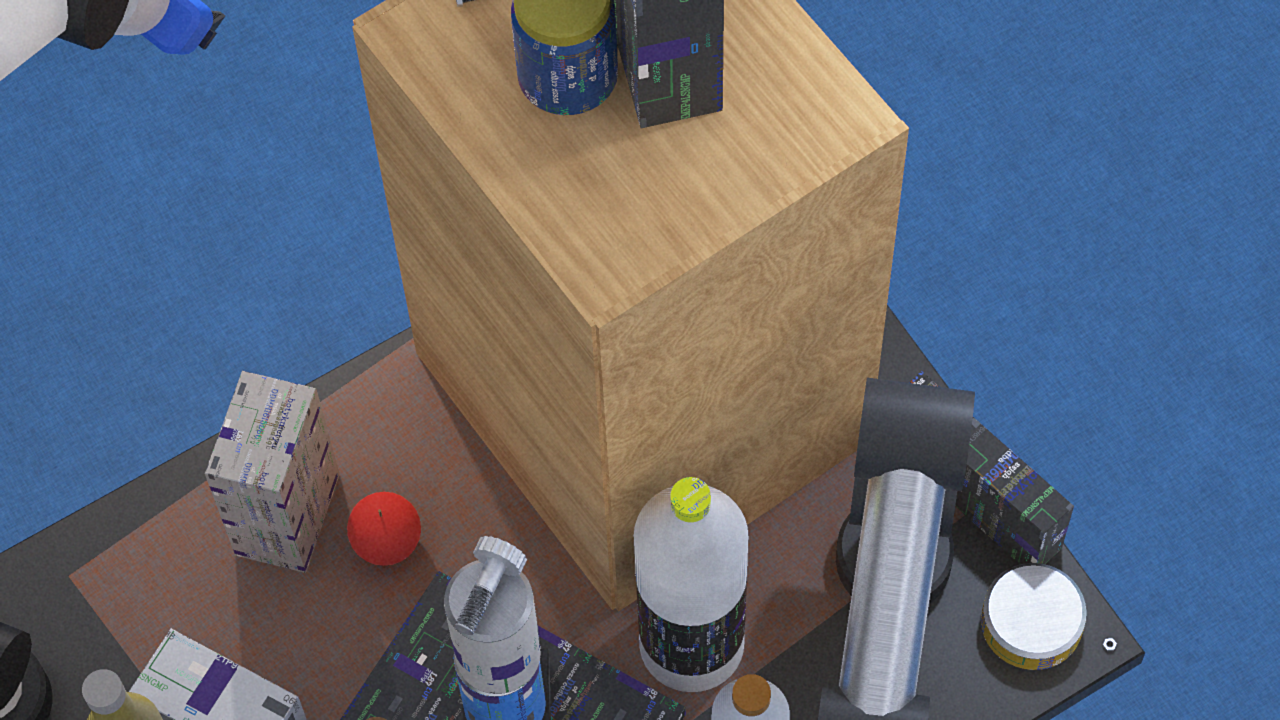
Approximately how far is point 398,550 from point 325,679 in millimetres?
123

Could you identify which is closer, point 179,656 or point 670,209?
point 670,209

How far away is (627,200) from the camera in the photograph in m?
2.060

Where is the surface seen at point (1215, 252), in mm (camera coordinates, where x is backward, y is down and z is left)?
(-3460, -125, -671)

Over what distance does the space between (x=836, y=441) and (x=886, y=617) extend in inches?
13.10

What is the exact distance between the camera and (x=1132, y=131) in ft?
11.592

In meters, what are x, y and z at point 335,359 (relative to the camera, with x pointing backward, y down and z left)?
(-3.421, -0.001, 0.351)

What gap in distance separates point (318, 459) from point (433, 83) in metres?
0.473

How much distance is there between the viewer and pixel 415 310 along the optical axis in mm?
2504

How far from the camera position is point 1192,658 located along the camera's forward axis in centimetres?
324.2

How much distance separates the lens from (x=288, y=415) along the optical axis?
239.1 cm

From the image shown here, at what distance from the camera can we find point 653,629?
2.368 meters

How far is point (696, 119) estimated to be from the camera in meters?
2.088

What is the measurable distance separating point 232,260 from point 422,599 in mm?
1085

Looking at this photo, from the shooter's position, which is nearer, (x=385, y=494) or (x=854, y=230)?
(x=854, y=230)

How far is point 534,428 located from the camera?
2.359 meters

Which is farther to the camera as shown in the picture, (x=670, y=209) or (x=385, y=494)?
(x=385, y=494)
